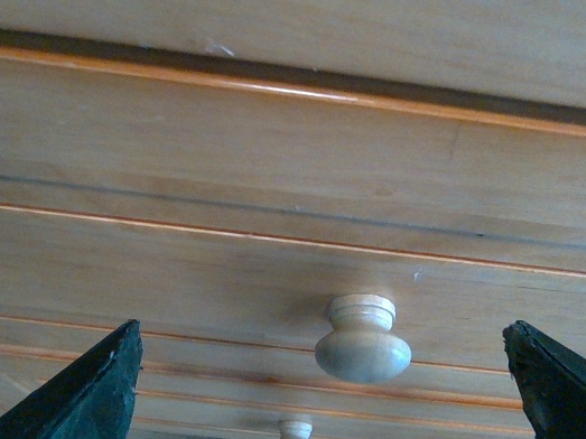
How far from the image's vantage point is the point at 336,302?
0.118 meters

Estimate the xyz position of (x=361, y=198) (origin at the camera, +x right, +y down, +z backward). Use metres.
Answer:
(0.013, -0.004, -0.085)

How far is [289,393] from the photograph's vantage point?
196 mm

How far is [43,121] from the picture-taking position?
7.3cm

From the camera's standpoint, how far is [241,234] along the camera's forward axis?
3.85 inches

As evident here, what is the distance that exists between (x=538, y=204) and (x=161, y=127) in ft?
0.225

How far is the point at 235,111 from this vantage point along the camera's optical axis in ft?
0.229

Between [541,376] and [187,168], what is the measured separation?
0.079 m

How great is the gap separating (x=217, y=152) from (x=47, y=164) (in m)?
0.033

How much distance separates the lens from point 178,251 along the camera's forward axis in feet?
0.343

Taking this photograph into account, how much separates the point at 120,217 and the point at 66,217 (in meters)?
0.012

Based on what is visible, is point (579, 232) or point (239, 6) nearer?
point (239, 6)

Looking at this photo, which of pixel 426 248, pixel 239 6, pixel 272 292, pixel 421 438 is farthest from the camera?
pixel 421 438

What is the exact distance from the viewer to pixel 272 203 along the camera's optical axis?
0.088 m

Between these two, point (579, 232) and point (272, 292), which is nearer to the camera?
point (579, 232)

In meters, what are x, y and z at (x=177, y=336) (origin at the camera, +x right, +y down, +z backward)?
(-0.040, 0.040, -0.150)

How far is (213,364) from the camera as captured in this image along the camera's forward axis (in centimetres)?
17.2

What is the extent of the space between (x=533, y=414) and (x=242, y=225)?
0.071m

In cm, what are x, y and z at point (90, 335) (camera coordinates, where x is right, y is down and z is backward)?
(-7.2, 4.1, -15.4)

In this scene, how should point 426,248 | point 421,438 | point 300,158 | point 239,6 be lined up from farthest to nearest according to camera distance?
1. point 421,438
2. point 426,248
3. point 300,158
4. point 239,6

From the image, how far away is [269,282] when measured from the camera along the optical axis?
0.115 metres

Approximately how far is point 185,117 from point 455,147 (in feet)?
0.144
